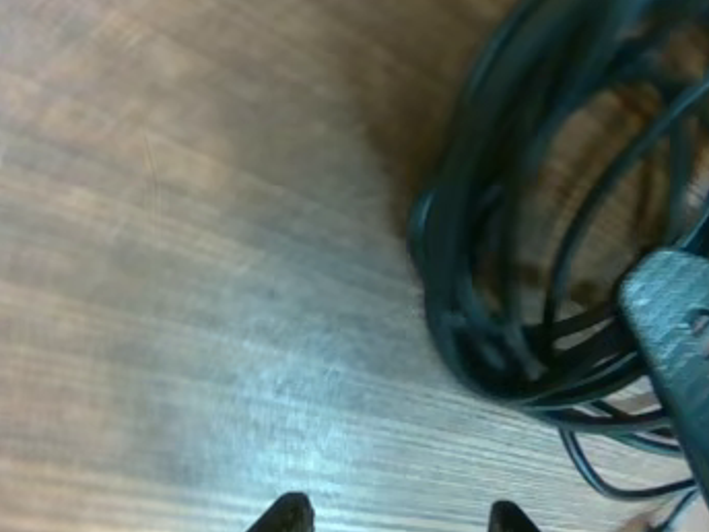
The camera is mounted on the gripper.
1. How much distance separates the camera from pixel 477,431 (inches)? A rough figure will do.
7 in
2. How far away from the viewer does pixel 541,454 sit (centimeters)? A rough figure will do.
20 cm
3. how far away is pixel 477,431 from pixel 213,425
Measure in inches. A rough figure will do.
3 in
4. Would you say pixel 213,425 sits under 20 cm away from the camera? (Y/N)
Y
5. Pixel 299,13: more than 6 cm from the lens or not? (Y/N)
Y
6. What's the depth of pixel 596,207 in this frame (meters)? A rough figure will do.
0.15 m
